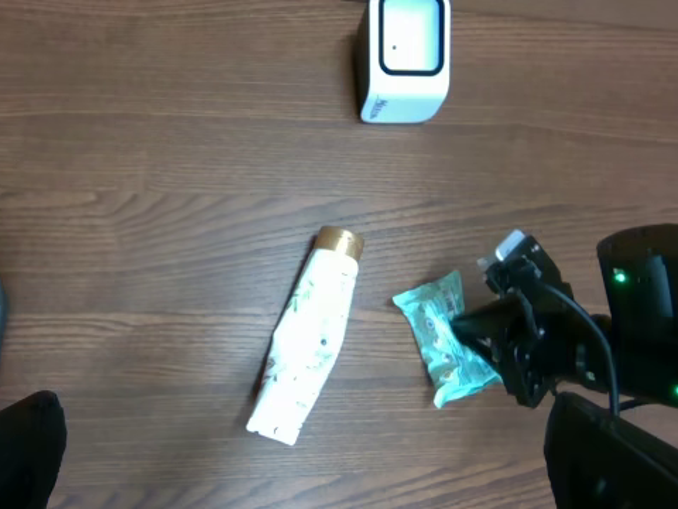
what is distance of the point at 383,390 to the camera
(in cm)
~47.8cm
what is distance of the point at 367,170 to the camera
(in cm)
~52.5cm
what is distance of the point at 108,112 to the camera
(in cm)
~46.7cm
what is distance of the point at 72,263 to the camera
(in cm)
~42.9cm
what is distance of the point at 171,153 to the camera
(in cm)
~47.5cm
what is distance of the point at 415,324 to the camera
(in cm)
~49.5cm
